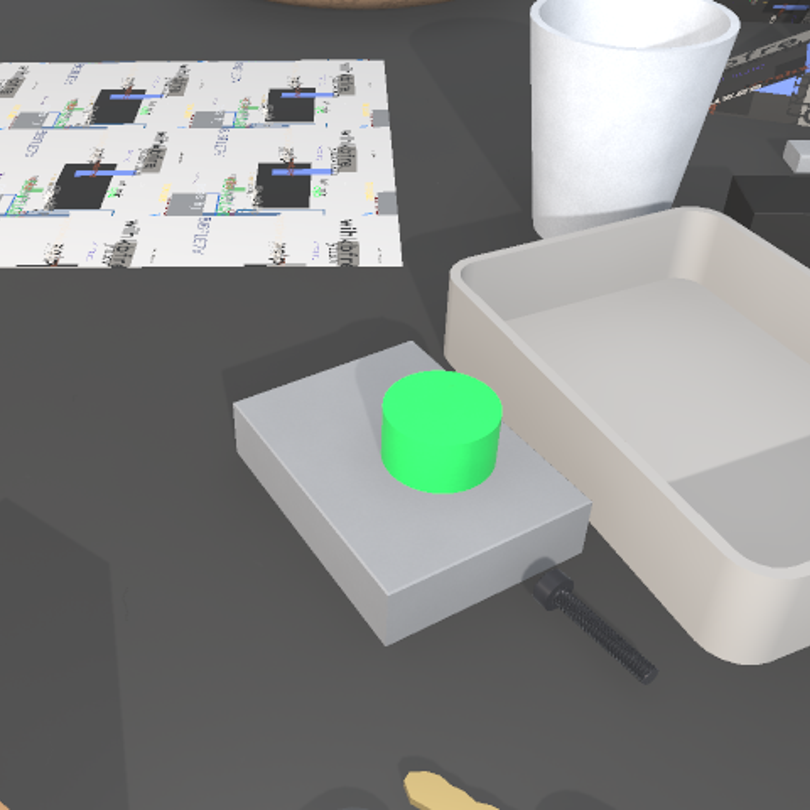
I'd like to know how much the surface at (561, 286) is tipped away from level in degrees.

90

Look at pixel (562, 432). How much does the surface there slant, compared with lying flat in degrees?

90

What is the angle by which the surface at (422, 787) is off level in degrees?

0

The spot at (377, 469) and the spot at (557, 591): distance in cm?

5

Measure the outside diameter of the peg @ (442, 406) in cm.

3

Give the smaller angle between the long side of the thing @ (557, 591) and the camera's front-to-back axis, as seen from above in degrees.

40

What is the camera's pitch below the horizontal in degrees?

39

